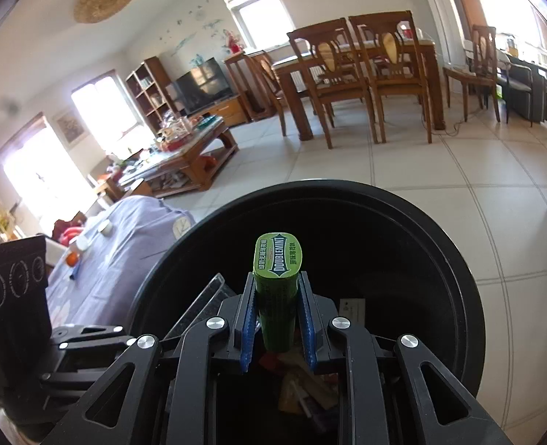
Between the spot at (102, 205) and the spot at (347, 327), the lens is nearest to the spot at (347, 327).
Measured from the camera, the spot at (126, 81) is 10.7 feet away.
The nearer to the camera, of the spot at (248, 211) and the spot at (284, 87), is the spot at (248, 211).
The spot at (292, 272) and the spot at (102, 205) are 12.7 feet apart.
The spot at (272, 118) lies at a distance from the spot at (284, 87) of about 4.2 feet.
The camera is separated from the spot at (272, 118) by 9.8 feet.
